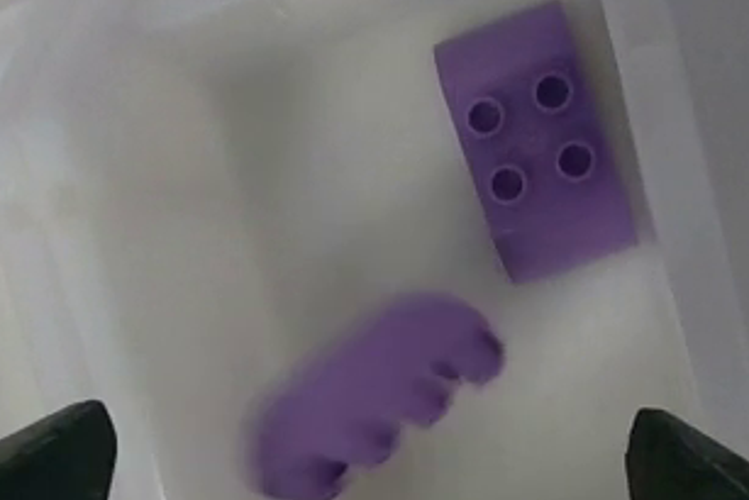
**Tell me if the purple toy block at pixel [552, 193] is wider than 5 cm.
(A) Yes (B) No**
B

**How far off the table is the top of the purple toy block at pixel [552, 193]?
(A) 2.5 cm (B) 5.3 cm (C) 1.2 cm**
A

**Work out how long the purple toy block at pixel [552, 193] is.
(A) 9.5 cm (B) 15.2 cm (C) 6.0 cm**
C

